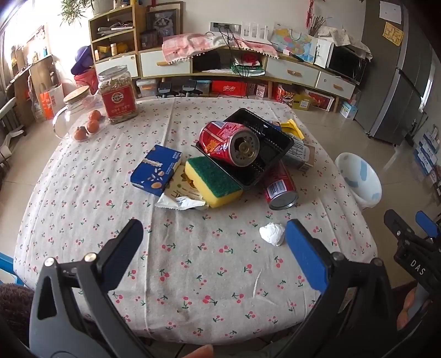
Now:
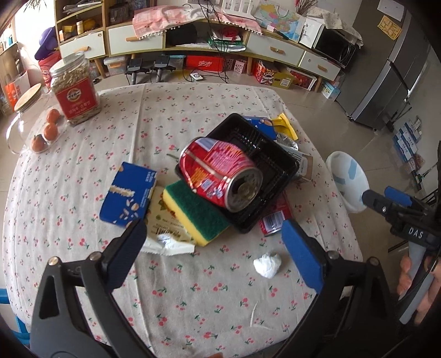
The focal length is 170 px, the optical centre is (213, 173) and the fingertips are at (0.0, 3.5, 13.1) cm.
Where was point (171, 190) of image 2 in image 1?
[191, 161]
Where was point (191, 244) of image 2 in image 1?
[203, 201]
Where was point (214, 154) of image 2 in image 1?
[224, 130]
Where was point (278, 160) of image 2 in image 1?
[278, 142]
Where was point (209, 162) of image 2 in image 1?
[221, 135]
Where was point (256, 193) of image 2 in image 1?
[256, 155]
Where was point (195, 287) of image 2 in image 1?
[202, 247]
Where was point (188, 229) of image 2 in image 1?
[202, 191]
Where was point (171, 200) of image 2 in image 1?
[190, 168]
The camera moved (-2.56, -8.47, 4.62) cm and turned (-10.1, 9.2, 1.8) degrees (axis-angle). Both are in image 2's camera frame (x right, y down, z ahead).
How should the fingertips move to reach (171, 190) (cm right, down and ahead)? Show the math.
Match in image 1: (191, 161)
Lens distortion: small
Without the rotation = (191, 161) rotated by (10.1, -9.2, -1.8) degrees = (160, 130)
Disparity in y = 130 - 190 = -60 px
Pixels from centre = 130 - 173 = -43 px
Depth = (focal length * move down - pixels from centre * move ahead) / disparity = (170 * (-8.47) - (-43) * 4.62) / (-60) = (-1439.9 - (-198.66)) / (-60) = -1241.24 / (-60) = 20.7 cm
Right of the camera: about -5.3 cm
Down from the camera: about 2.1 cm
Offset = (right, down, depth) - fingertips = (-5.3, 2.1, 20.7) - (0.0, 3.5, 13.1) = (-5.3, -1.4, 7.6) cm
Would the fingertips close on that exact spot? no
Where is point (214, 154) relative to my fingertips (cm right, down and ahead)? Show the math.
Match in image 1: (224, 130)
Lens distortion: small
Without the rotation = (224, 130) rotated by (10.1, -9.2, -1.8) degrees = (194, 96)
Disparity in y = 96 - 154 = -58 px
Pixels from centre = 96 - 173 = -77 px
Depth = (focal length * move down - pixels from centre * move ahead) / disparity = (170 * (-8.47) - (-77) * 4.62) / (-58) = (-1439.9 - (-355.74)) / (-58) = -1084.16 / (-58) = 18.7 cm
Right of the camera = (x - centre x) * depth / focal length = (214 - 213) * 18.7 / 170 = 0.1 cm
Down from the camera = (y - centre y) * depth / focal length = (154 - 173) * 18.7 / 170 = -2.1 cm
Offset = (right, down, depth) - fingertips = (0.1, -2.1, 18.7) - (0.0, 3.5, 13.1) = (0.1, -5.6, 5.6) cm
Would the fingertips close on that exact spot? no
